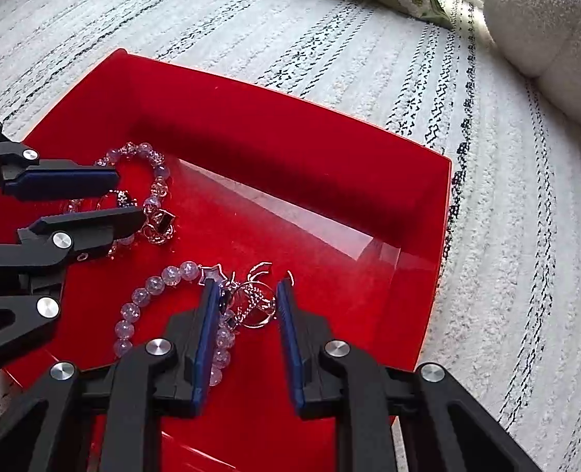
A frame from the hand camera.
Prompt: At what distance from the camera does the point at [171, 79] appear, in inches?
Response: 6

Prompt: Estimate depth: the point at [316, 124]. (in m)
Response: 0.16

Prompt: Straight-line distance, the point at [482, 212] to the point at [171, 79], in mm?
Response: 223

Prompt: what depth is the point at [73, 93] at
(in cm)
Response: 13

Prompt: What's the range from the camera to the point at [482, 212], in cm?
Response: 20

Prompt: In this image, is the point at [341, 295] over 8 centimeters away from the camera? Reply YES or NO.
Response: YES

